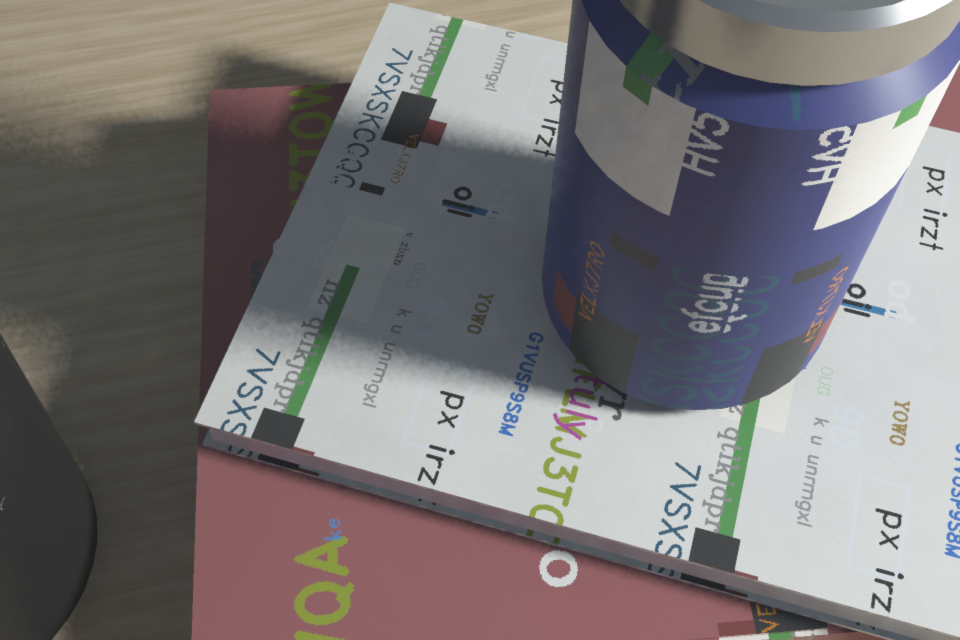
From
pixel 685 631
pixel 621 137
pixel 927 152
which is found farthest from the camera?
pixel 927 152

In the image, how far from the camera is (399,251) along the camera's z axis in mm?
297

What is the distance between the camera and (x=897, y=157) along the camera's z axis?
20.9 centimetres

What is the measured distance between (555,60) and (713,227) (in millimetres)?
128

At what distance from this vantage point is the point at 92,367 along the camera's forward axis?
320 millimetres

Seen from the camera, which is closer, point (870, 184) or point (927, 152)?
point (870, 184)

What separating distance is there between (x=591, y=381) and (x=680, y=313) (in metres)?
0.045

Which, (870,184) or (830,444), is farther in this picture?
(830,444)

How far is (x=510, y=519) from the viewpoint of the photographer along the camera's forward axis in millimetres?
270

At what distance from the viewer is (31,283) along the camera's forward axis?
0.333 metres

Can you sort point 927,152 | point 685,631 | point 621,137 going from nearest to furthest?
point 621,137 < point 685,631 < point 927,152

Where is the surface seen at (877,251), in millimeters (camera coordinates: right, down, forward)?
(95, -16, 300)

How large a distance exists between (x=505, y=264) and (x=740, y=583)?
0.294ft

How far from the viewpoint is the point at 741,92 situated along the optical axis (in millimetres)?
191

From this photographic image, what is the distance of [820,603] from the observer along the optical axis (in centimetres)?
26.0

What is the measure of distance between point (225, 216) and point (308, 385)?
6.1cm

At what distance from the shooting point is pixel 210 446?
0.281 meters

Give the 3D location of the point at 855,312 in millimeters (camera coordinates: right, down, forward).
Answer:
(87, -2, 290)

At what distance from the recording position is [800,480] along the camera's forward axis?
0.268 m

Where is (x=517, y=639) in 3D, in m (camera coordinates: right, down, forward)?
(0.008, 0.066, 0.260)

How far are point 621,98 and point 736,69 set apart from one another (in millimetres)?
23

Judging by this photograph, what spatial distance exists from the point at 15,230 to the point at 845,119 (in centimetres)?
23.6

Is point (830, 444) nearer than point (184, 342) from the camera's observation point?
Yes
